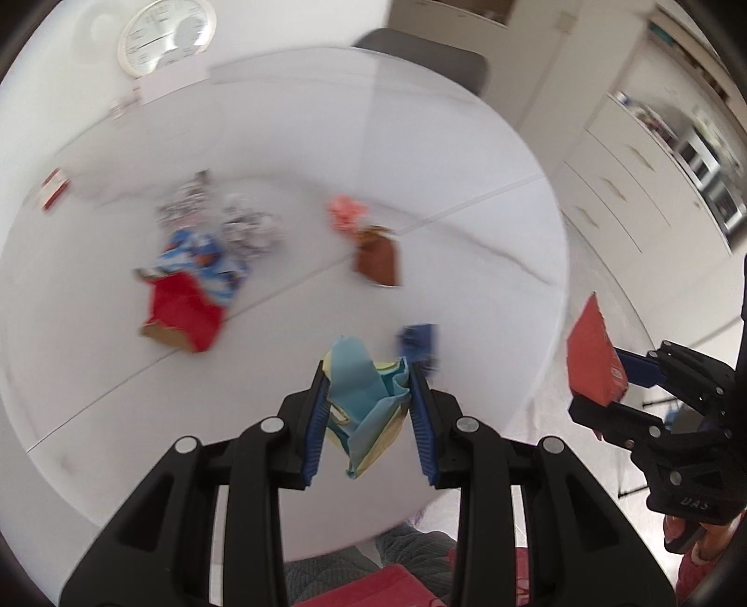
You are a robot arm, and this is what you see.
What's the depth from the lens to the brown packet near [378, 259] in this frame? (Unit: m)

0.285 metres

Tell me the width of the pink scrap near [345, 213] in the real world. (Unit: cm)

4.0 centimetres

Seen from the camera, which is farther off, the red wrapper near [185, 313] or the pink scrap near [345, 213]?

the pink scrap

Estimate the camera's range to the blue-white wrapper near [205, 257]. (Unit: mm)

232 millimetres

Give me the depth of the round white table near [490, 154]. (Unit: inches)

17.5 inches

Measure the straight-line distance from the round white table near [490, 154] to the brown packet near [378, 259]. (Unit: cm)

35.4 centimetres

